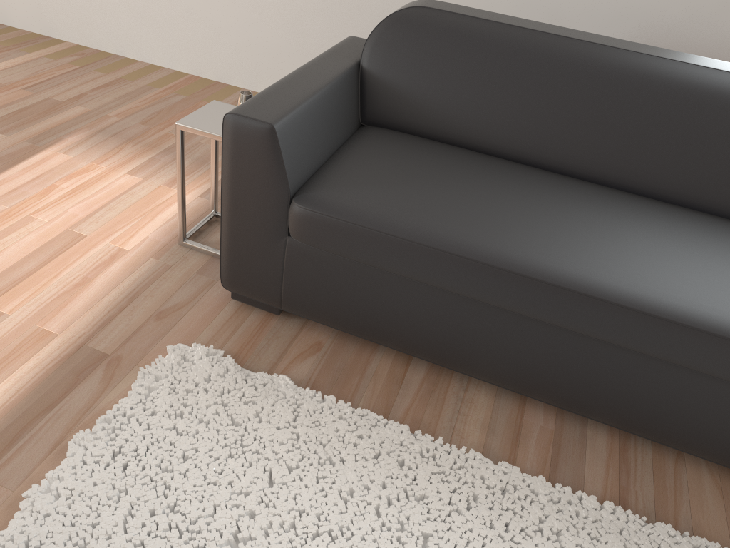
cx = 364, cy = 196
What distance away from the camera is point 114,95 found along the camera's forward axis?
320cm

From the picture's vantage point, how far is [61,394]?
5.24ft

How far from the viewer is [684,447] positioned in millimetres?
1613

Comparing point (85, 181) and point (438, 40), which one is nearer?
point (438, 40)

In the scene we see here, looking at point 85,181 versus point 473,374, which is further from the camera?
point 85,181

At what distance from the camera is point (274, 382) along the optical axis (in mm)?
1692

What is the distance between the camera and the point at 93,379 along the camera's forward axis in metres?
1.65

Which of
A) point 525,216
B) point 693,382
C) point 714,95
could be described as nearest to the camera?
point 693,382

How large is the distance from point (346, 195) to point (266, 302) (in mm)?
453

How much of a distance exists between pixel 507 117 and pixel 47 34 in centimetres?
309

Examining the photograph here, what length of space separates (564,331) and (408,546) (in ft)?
2.06

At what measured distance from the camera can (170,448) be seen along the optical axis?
4.81 ft

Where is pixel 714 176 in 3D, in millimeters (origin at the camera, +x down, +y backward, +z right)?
(-58, -1849, 1030)

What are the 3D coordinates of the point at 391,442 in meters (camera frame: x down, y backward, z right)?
(0.61, -1.56, 0.06)

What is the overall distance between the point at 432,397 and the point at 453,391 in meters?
0.07

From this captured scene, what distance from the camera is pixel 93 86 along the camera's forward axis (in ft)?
10.7

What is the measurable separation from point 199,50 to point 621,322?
9.07ft

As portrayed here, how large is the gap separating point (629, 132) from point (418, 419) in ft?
3.46

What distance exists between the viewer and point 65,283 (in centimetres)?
196

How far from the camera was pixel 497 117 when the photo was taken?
2002 mm

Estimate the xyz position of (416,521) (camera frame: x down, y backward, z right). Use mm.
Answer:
(718, -1387, 114)

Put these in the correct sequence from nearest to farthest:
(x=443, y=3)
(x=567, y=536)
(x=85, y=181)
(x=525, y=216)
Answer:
(x=567, y=536) → (x=525, y=216) → (x=443, y=3) → (x=85, y=181)

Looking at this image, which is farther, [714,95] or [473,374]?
[714,95]
